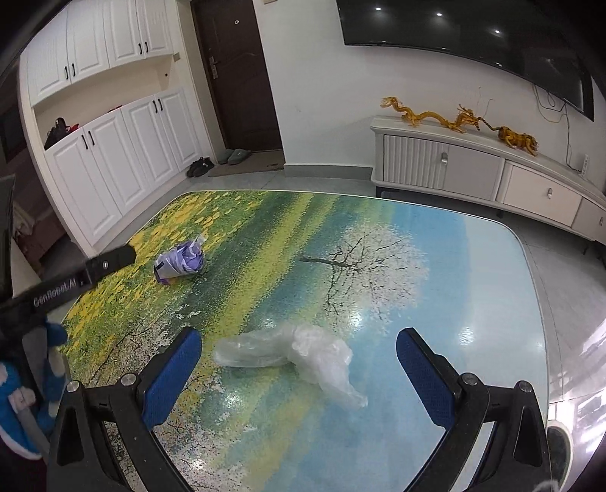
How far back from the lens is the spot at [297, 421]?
12.5 centimeters
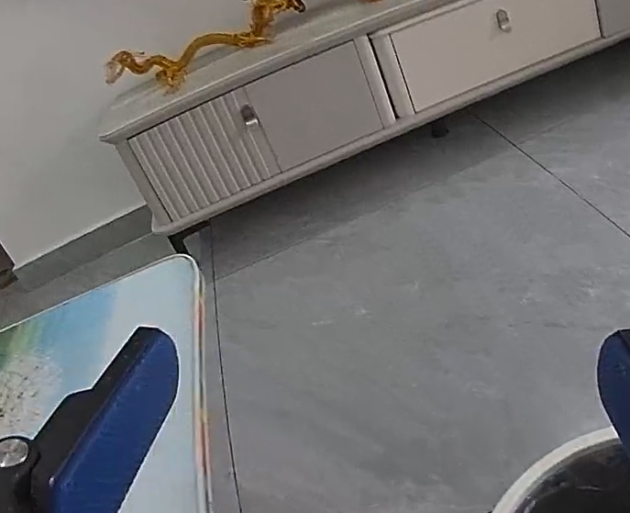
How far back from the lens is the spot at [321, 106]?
124.6 centimeters
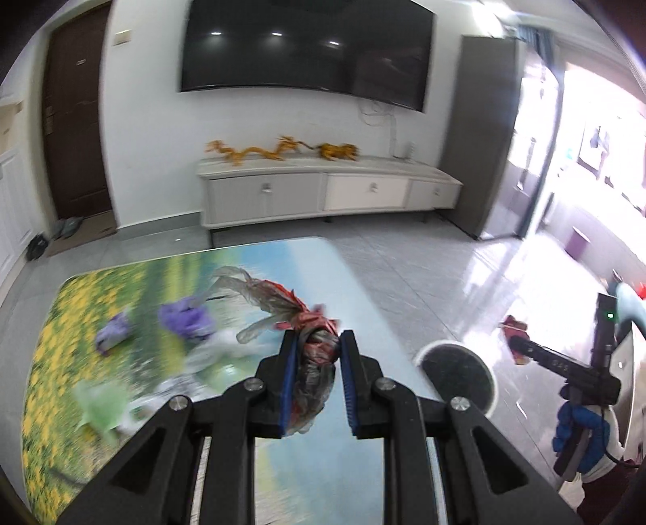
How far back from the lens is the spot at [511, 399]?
66.9 centimeters
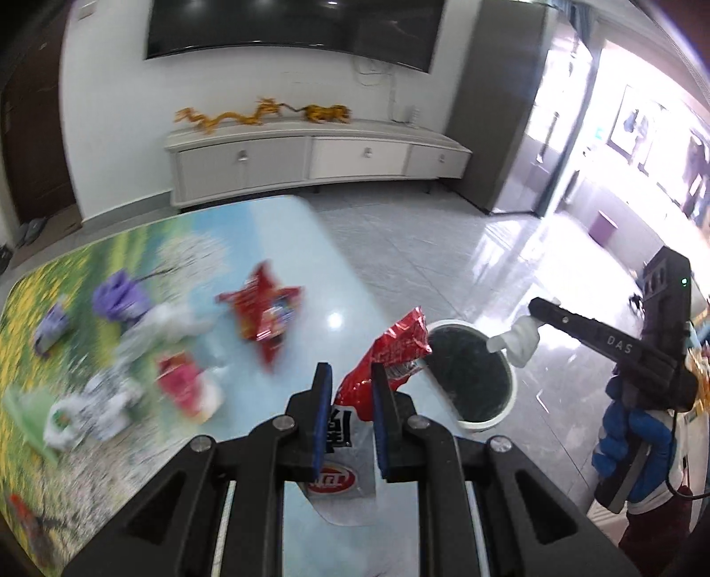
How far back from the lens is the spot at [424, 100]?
145.6 centimeters
